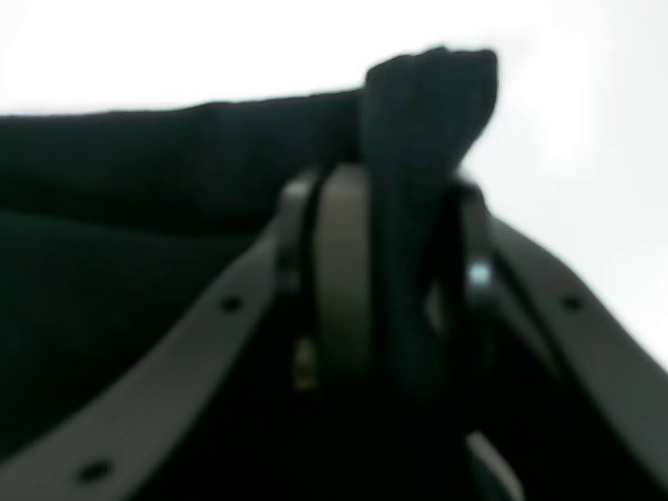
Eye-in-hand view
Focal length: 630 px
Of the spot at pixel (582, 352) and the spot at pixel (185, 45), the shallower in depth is the spot at pixel (582, 352).
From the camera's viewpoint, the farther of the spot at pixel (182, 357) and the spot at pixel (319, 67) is the spot at pixel (319, 67).
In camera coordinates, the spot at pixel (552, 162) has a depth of 12.6 cm.
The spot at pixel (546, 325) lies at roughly 7.9 cm from the camera.
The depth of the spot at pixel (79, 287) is 13.9 cm.
